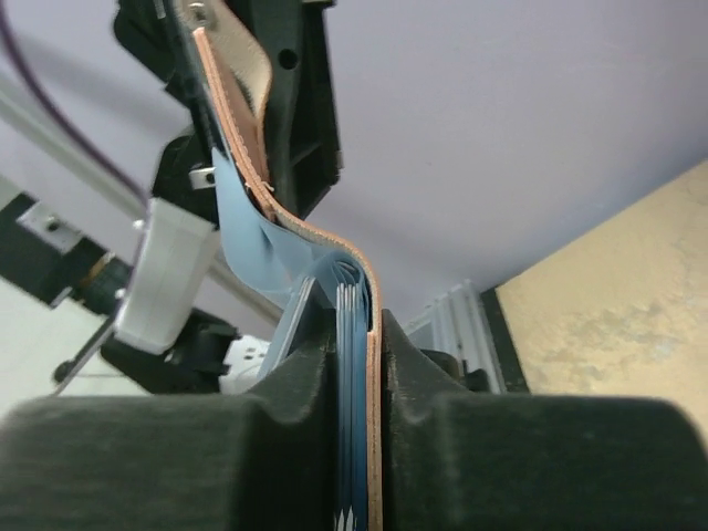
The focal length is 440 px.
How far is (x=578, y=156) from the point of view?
2.022ft

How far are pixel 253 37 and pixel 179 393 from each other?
0.366 metres

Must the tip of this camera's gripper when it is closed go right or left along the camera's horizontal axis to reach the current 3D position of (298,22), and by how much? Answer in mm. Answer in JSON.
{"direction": "left", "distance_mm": 25}

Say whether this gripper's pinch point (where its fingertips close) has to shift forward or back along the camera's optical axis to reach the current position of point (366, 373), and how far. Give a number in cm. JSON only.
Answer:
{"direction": "back", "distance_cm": 5.2}

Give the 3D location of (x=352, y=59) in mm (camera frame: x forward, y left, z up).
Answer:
(561, 12, 275)

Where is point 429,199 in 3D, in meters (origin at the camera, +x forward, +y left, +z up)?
(0.674, -0.106, 0.111)

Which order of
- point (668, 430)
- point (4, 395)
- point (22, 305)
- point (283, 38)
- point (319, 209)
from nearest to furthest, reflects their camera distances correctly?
point (668, 430), point (283, 38), point (319, 209), point (4, 395), point (22, 305)

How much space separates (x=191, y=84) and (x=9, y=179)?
3.193 ft

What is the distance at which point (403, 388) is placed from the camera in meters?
0.081

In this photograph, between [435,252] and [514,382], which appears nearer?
[514,382]

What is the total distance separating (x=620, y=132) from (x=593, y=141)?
0.035 m

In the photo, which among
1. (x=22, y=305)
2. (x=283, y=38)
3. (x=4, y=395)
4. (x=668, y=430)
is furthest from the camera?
(x=22, y=305)

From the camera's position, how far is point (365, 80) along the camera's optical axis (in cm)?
57.6

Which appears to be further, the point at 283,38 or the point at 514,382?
the point at 514,382

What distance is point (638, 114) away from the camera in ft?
1.895

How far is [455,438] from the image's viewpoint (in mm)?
38

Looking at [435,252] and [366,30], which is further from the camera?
[435,252]

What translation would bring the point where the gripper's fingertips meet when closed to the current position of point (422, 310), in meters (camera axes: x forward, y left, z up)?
(0.657, -0.114, -0.056)

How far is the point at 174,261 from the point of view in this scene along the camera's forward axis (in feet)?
1.206

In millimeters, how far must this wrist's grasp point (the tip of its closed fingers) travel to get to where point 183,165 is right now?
225

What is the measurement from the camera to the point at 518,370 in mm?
574

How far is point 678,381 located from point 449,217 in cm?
37.2

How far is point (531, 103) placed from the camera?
580 millimetres

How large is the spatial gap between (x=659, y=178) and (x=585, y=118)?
15.1cm

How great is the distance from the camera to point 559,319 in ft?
1.889

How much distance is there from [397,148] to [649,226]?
0.353 meters

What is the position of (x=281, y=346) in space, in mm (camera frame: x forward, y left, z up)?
(108, 20, -19)
